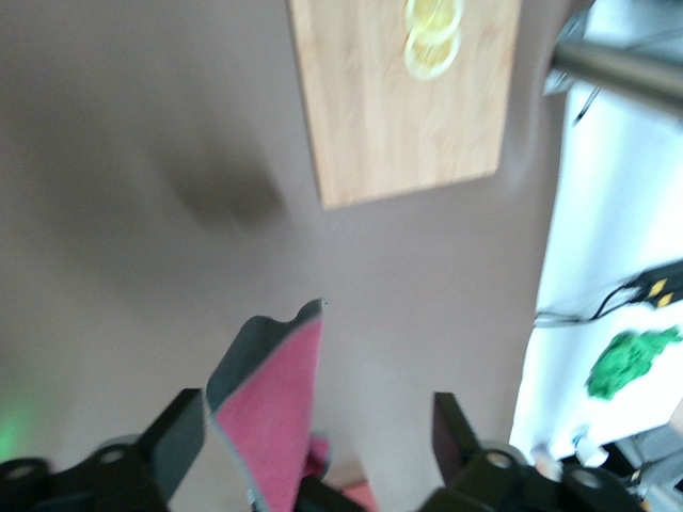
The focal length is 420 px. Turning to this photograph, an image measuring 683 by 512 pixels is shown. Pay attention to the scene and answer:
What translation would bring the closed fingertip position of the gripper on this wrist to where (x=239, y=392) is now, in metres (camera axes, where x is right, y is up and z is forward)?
(-0.052, -0.016, 0.082)

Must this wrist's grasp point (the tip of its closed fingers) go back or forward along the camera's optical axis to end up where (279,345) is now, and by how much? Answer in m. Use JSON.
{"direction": "forward", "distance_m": 0.110}

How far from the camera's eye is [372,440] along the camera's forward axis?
915mm

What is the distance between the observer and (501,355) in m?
0.838

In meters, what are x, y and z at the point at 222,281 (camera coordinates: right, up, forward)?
(-0.167, -0.028, 0.563)

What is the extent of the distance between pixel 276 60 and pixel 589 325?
797 millimetres

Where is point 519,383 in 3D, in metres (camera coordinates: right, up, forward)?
(0.390, -0.275, 0.920)

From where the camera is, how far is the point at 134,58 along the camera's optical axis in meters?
0.390

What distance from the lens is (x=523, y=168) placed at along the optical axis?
571 mm

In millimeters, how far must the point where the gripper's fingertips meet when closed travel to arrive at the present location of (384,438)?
838

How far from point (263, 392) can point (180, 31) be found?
34.2cm

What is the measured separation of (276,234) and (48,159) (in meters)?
0.257

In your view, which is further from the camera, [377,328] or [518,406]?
[518,406]

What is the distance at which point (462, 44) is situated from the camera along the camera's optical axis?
0.443m

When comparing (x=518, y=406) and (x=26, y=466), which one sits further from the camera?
(x=518, y=406)

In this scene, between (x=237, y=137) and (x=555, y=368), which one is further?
(x=555, y=368)

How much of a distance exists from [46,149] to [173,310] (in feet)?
0.814

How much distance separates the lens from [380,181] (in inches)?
20.62

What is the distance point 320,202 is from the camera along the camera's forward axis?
0.526 metres

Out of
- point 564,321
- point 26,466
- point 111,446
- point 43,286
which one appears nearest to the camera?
point 26,466

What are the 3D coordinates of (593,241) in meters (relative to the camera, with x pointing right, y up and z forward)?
(0.424, 0.032, 0.698)

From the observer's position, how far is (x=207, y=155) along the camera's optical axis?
0.460 metres

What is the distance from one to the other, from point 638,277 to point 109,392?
3.146 ft

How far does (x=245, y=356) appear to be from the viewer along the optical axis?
0.281m

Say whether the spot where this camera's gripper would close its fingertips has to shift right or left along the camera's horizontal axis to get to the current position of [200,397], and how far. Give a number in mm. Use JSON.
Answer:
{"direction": "left", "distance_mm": 44}

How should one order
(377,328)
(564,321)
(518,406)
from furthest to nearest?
(518,406) > (564,321) > (377,328)

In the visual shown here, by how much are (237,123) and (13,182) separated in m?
0.241
